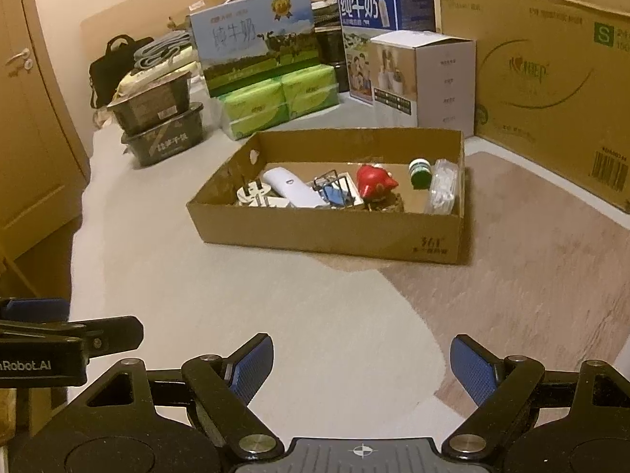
[request] Of the white plug and the shallow cardboard box, which is a longer way from the camera?
[reply] The more distant is the white plug.
[request] Estimate the true distance between the shallow cardboard box at [325, 234] and the small green-capped bottle at [419, 172]. Roughly is fine.
[reply] Around 171 millimeters, point to point.
[request] Distance of the red toy from the lens? Roughly is fine.
[reply] The red toy sits about 452 millimeters away.
[request] What would you say the width of the red toy is? Roughly is fine.
[reply] Probably around 45 millimeters.
